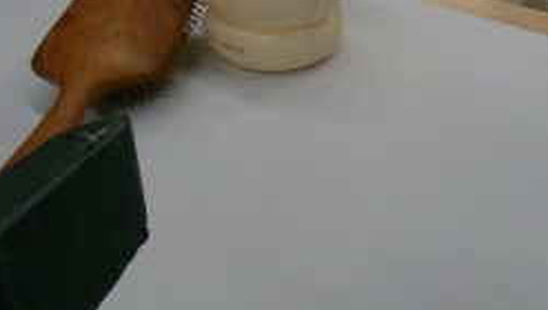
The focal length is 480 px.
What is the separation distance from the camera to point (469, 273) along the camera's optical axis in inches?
8.13

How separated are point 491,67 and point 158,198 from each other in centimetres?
25.1

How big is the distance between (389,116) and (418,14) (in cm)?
16.4

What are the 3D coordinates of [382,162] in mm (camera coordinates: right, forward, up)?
(62, 267, -4)

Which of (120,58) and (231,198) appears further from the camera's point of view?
(120,58)

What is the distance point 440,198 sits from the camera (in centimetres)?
24.3

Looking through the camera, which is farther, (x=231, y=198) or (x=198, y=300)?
(x=231, y=198)

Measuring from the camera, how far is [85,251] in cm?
7.7

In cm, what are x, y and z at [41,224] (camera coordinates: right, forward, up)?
(-3.0, 6.8, -0.9)

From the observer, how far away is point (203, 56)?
1.207 ft

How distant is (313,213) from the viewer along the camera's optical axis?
0.241 meters

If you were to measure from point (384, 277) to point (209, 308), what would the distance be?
0.246 ft

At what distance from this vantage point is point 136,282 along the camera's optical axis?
0.713ft

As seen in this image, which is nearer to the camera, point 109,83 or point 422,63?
point 109,83

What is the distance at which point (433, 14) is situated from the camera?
0.414m

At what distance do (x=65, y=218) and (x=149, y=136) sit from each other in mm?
229

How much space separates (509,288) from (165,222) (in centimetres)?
16.1

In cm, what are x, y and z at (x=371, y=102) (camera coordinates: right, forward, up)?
(6.5, 31.2, 3.4)

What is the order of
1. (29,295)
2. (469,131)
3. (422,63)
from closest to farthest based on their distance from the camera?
(29,295) < (469,131) < (422,63)

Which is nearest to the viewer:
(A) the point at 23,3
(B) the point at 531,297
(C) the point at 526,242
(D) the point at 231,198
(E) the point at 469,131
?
(B) the point at 531,297

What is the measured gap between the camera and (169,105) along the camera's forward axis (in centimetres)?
32.0

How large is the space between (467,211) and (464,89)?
11.8 centimetres

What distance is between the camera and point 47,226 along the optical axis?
0.227 ft
